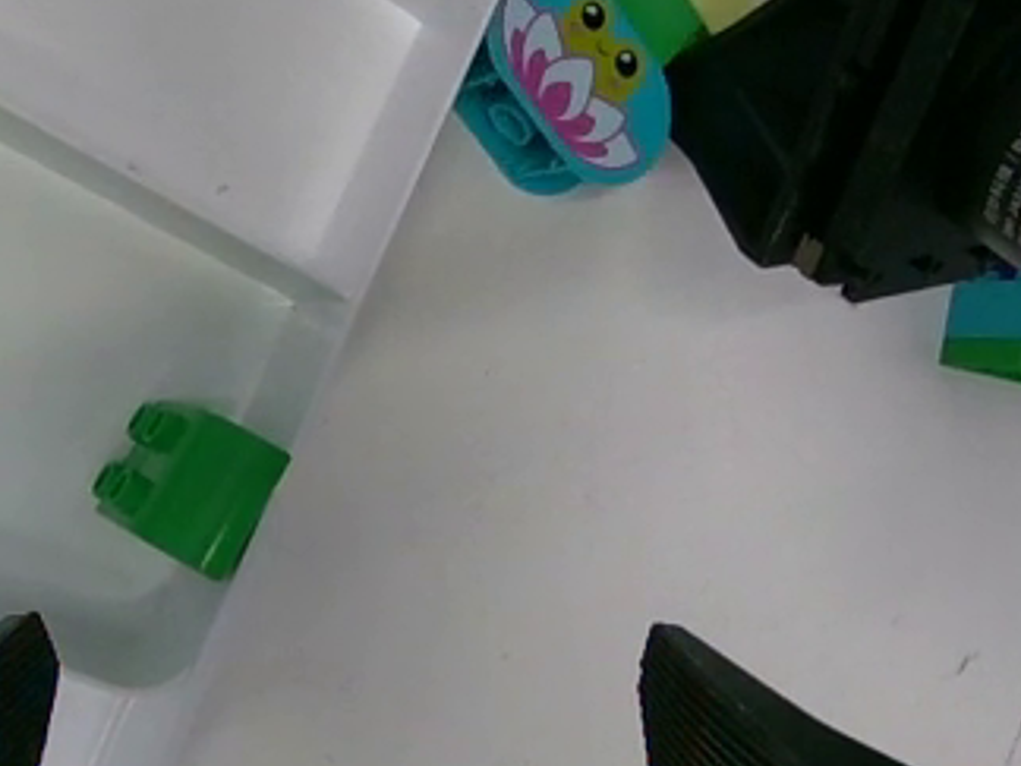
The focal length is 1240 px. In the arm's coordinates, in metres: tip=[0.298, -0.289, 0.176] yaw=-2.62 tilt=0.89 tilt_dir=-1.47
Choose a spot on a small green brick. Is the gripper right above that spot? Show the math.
Small green brick: pixel (193, 483)
Where the gripper would land: (64, 509)
Offset right in the image ~ 0.020 m
Offset up in the image ~ 0.009 m
Image right, in the arm's axes = (cos(yaw), sin(yaw)) = (cos(-2.62), sin(-2.62)) = (-0.867, -0.498)
Image up, in the arm's axes = (-sin(yaw), cos(yaw)) = (0.498, -0.867)
Move = offset right * image right + offset up * image up = 0.020 * (-0.867, -0.498) + 0.009 * (0.498, -0.867) = (-0.013, -0.018) m
Target = tip + move = (0.298, -0.289) + (-0.013, -0.018) = (0.285, -0.307) m
Length of the move = sqrt((-0.013)**2 + (-0.018)**2) = 0.022 m
Lined up (within 0.02 m)? 0.022 >= 0.02, so no
